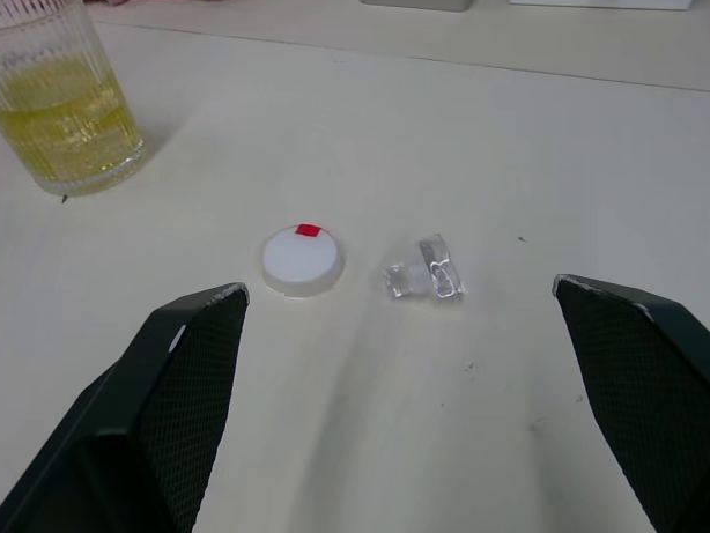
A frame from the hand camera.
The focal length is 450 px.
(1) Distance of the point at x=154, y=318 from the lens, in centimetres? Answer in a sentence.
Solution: The z-distance from the camera to the point at x=154, y=318 is 7.3 centimetres.
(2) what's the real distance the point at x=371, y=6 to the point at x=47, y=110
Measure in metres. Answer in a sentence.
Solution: The direct distance between the point at x=371, y=6 and the point at x=47, y=110 works out to 0.329 metres.
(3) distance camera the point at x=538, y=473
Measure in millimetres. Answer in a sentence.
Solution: The range from the camera to the point at x=538, y=473 is 156 millimetres.
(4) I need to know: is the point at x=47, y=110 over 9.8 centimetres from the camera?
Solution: yep
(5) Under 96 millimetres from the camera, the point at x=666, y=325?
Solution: yep
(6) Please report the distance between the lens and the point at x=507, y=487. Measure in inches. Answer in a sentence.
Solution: In this image, the depth of the point at x=507, y=487 is roughly 6.1 inches.
